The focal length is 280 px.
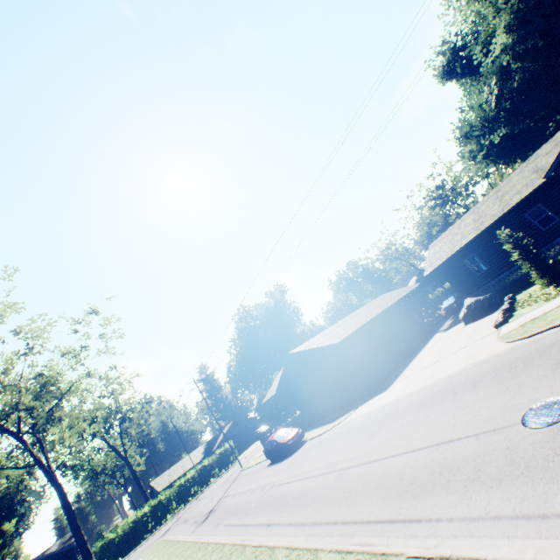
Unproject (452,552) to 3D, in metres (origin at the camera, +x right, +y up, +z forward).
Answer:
(2.88, -4.54, 4.66)

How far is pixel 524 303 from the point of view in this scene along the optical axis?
15.1 m

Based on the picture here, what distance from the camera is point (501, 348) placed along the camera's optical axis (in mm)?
11422

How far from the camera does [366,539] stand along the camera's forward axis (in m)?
6.66

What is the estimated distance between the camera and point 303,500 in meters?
11.5

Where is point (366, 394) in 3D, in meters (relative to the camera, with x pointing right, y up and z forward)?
(6.40, -8.47, 20.78)

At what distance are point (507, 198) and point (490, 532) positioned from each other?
75.6 ft

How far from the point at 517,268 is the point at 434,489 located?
68.1ft

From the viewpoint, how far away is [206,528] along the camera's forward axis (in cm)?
1845

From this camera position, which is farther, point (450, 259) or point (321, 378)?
point (321, 378)

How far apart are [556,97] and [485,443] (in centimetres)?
3811

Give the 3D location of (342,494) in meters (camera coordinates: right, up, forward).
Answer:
(2.12, -7.29, 9.51)

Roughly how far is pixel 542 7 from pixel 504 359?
34.5m

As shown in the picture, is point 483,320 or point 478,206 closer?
point 483,320

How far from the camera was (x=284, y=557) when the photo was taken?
8.16 metres

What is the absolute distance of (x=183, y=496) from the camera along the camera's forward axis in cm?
3956

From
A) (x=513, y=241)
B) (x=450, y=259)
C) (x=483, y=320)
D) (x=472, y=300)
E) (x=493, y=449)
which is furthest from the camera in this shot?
(x=450, y=259)

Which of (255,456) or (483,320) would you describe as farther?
(255,456)

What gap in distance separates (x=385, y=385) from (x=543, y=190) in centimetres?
1699

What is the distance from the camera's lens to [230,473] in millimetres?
35625

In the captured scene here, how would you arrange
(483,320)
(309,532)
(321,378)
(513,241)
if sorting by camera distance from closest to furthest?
(309,532) < (513,241) < (483,320) < (321,378)

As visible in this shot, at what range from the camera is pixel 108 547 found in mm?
33719

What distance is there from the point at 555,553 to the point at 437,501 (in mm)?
2651
